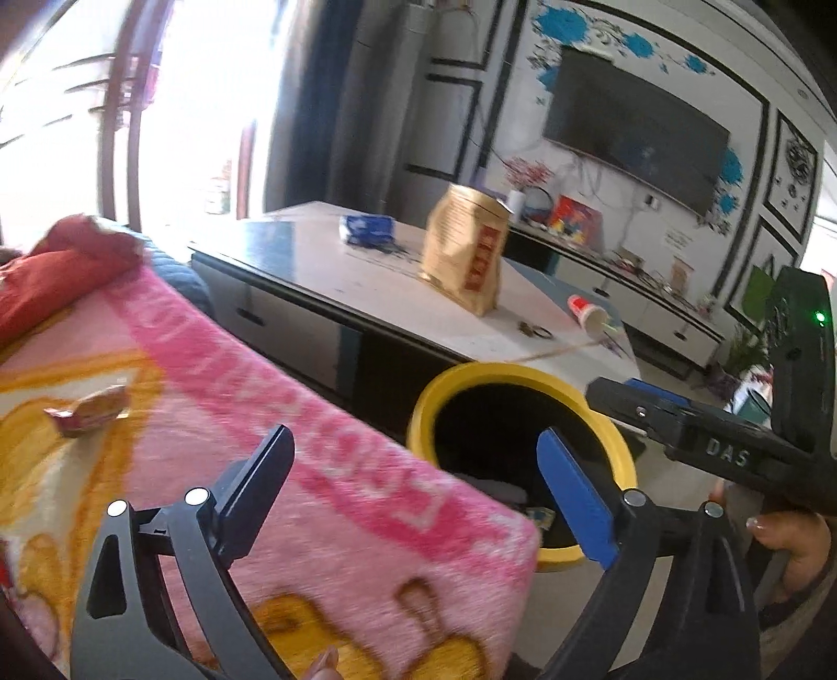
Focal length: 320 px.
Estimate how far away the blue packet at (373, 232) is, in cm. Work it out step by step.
Physical size ~ 16.3 cm
Edges: (339, 232), (394, 232)
Size in pixels = 394 - 339 = 55 px
Depth = focal length * physical size / size in pixels = 320 * 16.3 / 55 = 94.8 cm
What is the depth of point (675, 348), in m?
1.56
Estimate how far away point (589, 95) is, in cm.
133.7
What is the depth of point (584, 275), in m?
1.64
